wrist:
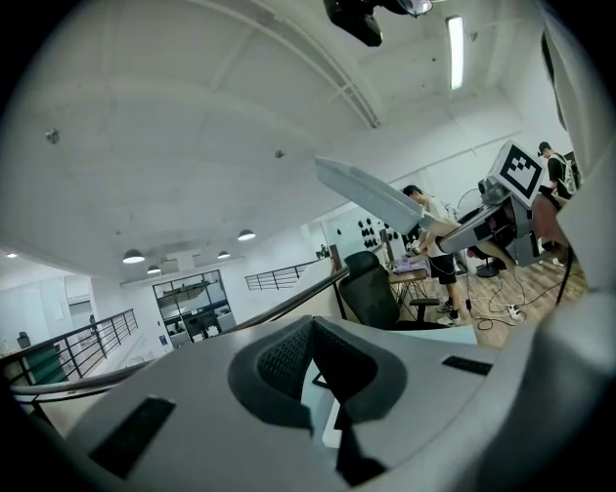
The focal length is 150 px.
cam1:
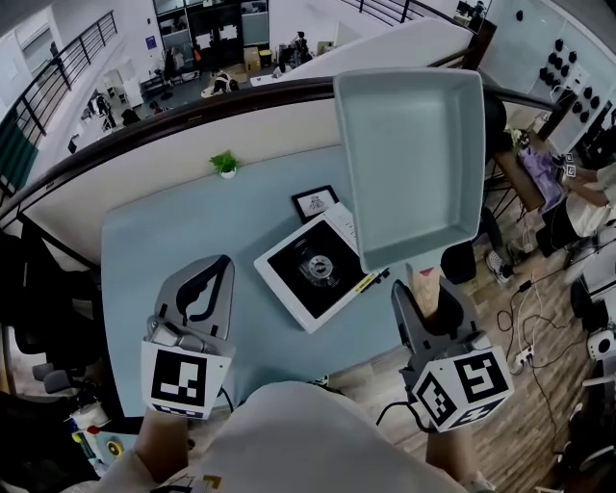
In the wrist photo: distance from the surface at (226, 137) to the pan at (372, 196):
10 ft
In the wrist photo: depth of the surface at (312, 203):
13 ft
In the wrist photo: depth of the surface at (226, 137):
7 ft
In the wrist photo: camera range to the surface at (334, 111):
7 ft
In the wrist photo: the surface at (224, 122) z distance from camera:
6 ft
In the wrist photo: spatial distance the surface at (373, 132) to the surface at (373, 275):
10 ft
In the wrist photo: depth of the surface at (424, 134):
6 ft
